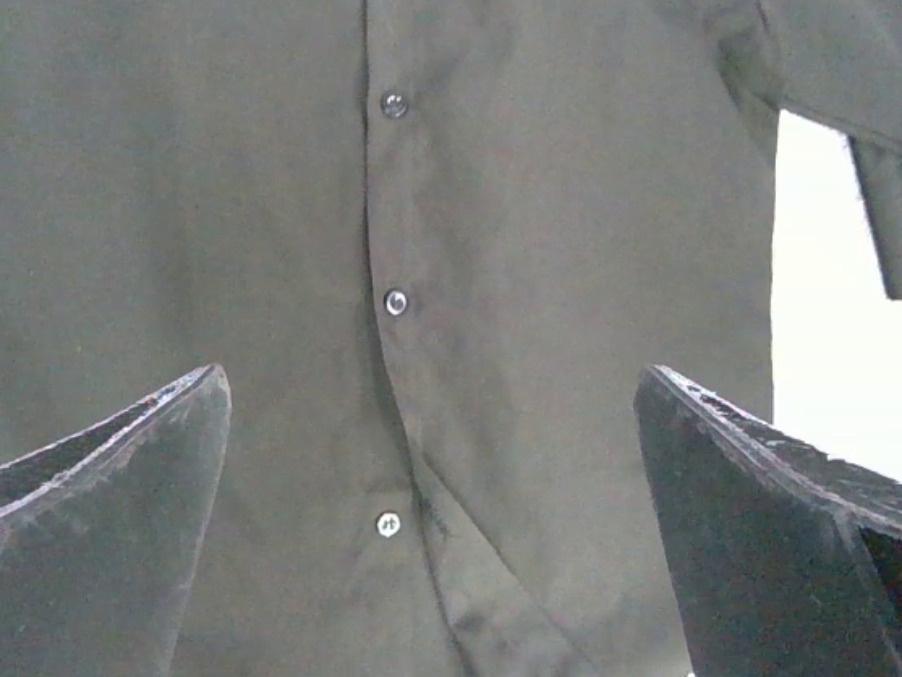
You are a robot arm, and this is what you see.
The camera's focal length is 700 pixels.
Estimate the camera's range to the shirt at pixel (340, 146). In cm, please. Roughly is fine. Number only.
35
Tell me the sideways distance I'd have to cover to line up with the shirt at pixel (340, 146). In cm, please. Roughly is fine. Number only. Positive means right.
-5
